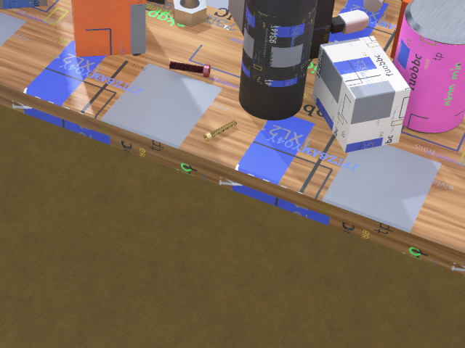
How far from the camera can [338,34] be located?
105.7cm

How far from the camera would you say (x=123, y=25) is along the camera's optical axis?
0.986 meters

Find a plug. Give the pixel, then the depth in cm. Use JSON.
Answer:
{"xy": [349, 22], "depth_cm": 104.6}

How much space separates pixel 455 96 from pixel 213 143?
0.717 feet

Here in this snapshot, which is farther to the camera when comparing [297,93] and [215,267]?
[215,267]

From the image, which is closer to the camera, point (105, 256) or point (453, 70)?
point (453, 70)

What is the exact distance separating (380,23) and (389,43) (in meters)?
0.034

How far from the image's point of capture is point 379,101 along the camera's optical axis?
89.8 centimetres

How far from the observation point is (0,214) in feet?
6.385

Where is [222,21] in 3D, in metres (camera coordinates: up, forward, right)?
(0.155, 1.060, -0.010)

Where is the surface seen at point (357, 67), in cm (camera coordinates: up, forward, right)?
(9.4, 91.6, 10.9)

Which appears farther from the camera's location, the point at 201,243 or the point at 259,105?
the point at 201,243

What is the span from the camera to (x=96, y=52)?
100.3 centimetres

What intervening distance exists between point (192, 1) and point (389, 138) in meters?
0.262

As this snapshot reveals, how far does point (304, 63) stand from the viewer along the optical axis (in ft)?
3.038

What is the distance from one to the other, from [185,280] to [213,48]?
893 millimetres

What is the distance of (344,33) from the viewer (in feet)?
3.455

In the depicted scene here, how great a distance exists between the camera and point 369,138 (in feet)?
3.044
